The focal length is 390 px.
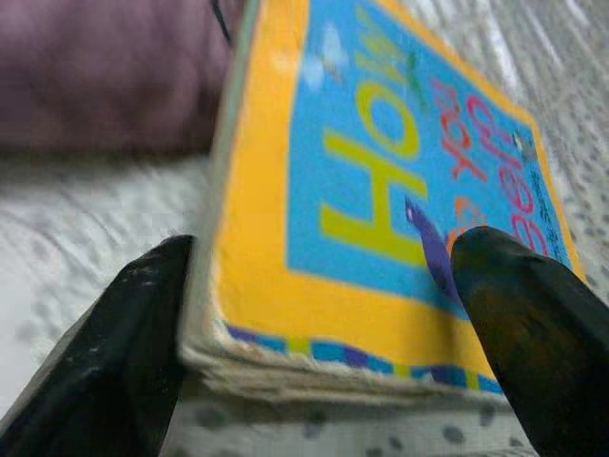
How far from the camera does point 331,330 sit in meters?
0.08

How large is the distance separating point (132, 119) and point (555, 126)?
244 millimetres

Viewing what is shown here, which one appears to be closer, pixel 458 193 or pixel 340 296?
pixel 340 296

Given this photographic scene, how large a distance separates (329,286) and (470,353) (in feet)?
0.15

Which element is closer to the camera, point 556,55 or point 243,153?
point 243,153

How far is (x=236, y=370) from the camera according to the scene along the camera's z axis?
7.0 cm

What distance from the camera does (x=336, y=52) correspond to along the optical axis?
123mm

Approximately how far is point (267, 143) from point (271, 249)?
0.03m

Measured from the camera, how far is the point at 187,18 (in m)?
0.08

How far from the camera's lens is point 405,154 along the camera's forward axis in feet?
0.40

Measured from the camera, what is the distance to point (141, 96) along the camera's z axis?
0.09m

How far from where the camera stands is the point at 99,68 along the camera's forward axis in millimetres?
76

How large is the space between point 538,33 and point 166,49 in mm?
320

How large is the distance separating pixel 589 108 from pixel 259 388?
1.000ft

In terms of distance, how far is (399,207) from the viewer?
0.11 meters

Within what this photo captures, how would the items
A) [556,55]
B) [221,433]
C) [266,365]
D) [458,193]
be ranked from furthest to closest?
[556,55] > [458,193] > [221,433] > [266,365]

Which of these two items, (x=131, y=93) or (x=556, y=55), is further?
(x=556, y=55)

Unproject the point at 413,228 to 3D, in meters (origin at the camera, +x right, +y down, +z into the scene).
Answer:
(0.030, 0.000, 0.110)

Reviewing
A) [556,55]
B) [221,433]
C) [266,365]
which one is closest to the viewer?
[266,365]

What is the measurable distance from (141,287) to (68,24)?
4.9 cm

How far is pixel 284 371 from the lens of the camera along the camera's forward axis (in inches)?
2.87

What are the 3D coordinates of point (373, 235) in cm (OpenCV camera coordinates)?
(1.6, 0.2, 9.9)

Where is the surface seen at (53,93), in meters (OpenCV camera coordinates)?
(-0.049, -0.026, 0.075)
